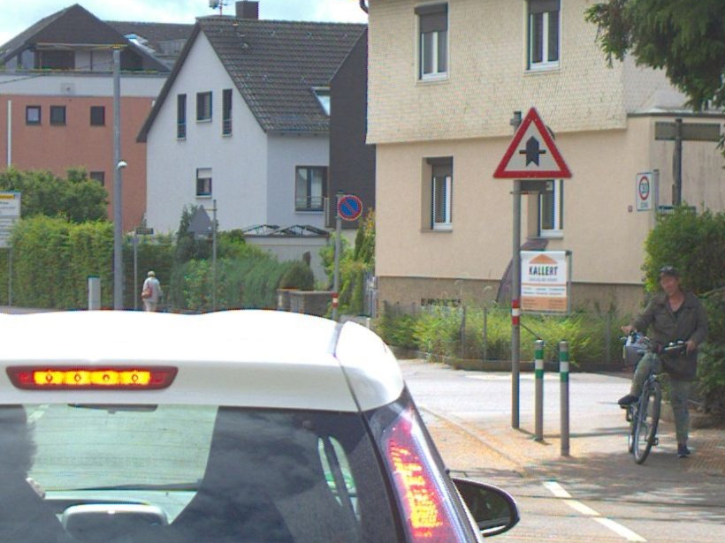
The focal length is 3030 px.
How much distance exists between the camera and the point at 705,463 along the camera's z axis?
85.0 ft

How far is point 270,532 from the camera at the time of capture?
5.14 m

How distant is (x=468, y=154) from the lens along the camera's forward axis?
56387 millimetres

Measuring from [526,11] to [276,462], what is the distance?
162 ft

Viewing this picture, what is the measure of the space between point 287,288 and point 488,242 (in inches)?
901

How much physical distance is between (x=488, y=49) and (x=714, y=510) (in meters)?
33.3

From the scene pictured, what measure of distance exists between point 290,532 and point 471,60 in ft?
169

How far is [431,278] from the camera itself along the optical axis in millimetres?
57693

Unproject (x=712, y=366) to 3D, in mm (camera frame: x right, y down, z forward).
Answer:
(3021, 821, 26343)

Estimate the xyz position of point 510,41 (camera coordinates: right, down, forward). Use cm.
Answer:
(266, -410, 5475)

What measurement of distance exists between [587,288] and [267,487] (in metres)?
45.2

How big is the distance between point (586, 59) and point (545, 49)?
1291 mm

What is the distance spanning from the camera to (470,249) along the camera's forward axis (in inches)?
2217

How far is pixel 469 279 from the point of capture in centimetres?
5640

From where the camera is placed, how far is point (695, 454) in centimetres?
2677

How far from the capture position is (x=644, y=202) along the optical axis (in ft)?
168

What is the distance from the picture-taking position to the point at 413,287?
2297 inches

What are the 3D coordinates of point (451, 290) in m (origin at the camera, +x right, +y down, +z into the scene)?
(1.66, 0.34, 57.10)
